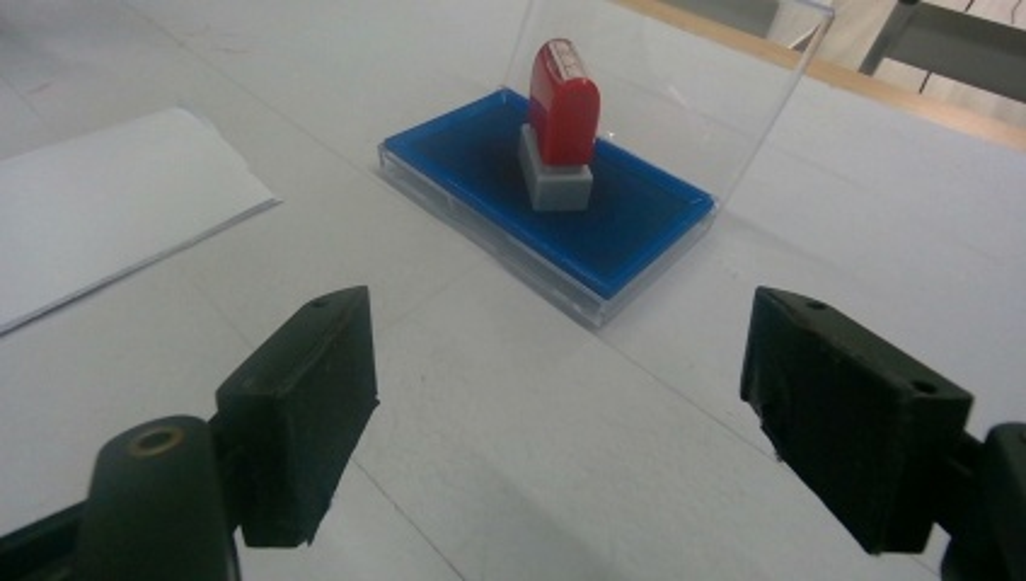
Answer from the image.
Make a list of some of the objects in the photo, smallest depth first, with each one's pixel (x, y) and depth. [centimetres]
- white paper: [83, 214]; 22.1 cm
- blue ink pad: [637, 211]; 22.8 cm
- dark chair: [976, 52]; 129.3 cm

